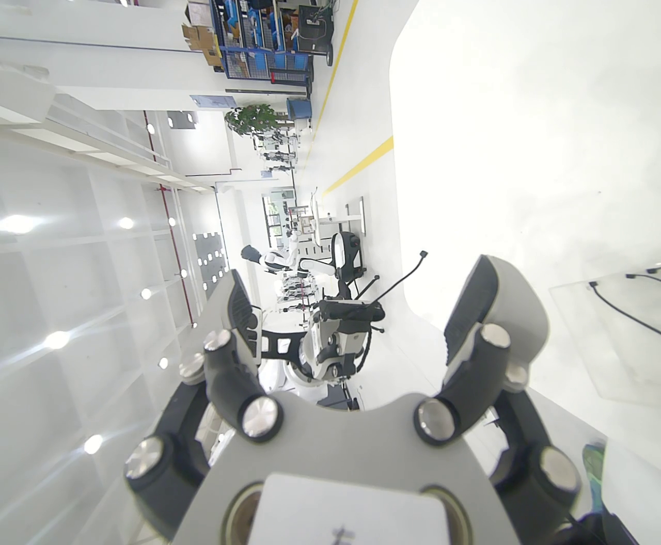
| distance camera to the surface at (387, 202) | 2.15m |
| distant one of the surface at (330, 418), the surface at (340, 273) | the surface at (340, 273) |
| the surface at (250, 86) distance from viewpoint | 4.43m |
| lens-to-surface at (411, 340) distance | 2.07m |
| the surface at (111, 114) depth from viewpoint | 4.69m |
